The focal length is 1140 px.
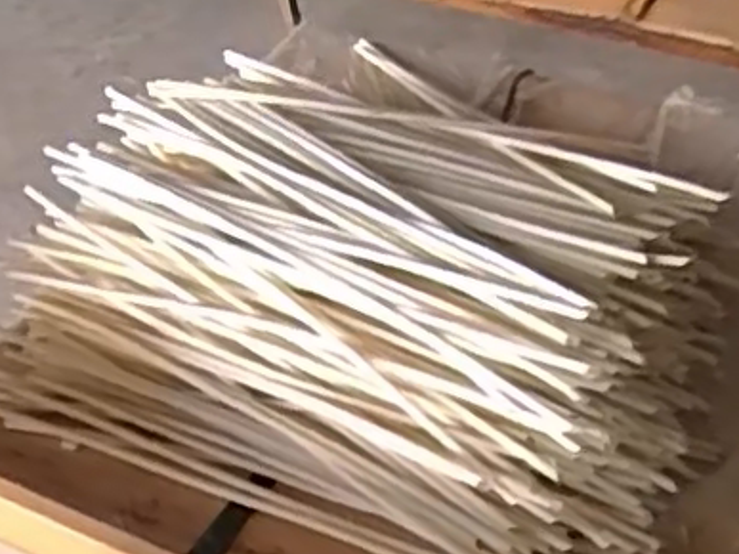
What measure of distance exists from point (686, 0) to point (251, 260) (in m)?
1.491

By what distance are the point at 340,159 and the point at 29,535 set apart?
1.461 ft

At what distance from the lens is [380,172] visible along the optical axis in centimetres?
97.0

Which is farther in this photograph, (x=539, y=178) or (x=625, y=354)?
(x=539, y=178)

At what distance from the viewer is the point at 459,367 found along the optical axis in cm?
78.6

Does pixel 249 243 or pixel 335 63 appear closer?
pixel 249 243

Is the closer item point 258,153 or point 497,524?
point 497,524

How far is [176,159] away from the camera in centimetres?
97.2

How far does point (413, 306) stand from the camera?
2.636ft

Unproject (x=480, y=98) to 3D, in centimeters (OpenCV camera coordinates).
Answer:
(11.7, -18.7, 120.6)

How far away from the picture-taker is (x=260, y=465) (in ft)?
2.685

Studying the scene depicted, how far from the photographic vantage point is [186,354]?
2.822 feet

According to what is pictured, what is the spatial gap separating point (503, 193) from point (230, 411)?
289 millimetres

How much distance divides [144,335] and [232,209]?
123mm

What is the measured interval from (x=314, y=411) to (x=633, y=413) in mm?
227

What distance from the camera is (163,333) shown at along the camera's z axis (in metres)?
0.872

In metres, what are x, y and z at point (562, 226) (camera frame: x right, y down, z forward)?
(0.151, -0.039, 0.895)

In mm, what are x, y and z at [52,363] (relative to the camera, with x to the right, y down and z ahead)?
(-255, 70, 911)

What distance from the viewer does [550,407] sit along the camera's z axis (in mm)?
766

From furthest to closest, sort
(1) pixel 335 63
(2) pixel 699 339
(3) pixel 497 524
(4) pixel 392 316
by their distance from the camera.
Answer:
(1) pixel 335 63, (2) pixel 699 339, (4) pixel 392 316, (3) pixel 497 524

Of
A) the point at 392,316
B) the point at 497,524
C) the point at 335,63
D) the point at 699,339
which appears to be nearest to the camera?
the point at 497,524

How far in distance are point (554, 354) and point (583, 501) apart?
10.1cm

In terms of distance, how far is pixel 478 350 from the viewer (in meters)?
0.780
